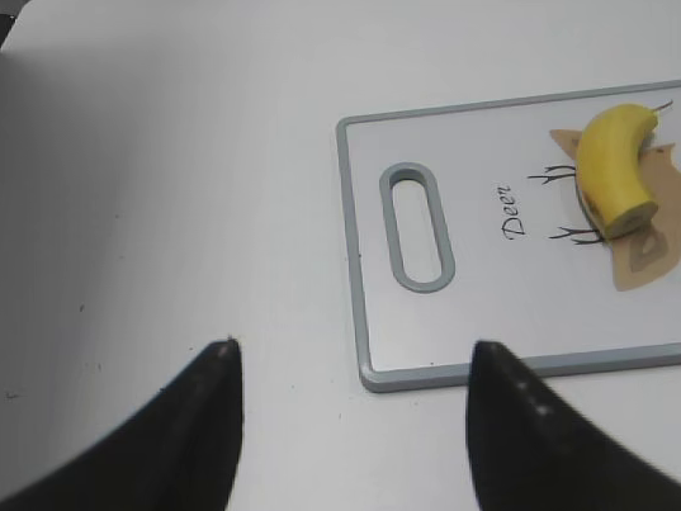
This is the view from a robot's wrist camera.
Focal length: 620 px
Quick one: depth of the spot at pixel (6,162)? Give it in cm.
47.4 cm
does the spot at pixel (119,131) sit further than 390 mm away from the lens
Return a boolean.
true
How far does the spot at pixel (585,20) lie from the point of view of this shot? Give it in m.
0.523 m
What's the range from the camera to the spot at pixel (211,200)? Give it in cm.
43.5 cm
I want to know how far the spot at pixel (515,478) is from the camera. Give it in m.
0.094 m
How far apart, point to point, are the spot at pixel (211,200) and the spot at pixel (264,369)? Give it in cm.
13.7 cm
